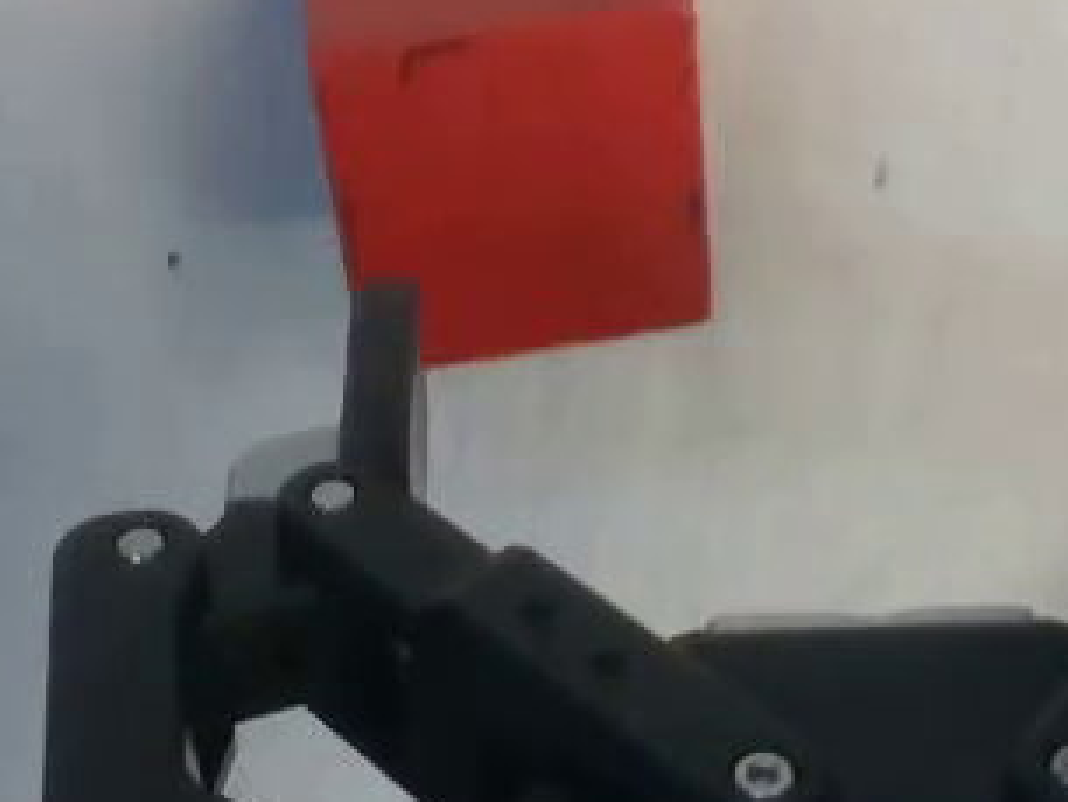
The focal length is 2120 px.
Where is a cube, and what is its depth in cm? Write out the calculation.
Pixel: (502, 106)
Endpoints: (324, 143), (699, 89)
Apparent span = √((699 − 324)² + (143 − 89)²) = 379 px
Real span ≈ 4.8 cm
Distance = focal length × real span ÷ apparent span = 2120 × 4.8 ÷ 379 = 26.8 cm
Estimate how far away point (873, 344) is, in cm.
35.9
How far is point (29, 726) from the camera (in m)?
0.389
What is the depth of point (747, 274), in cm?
34.9
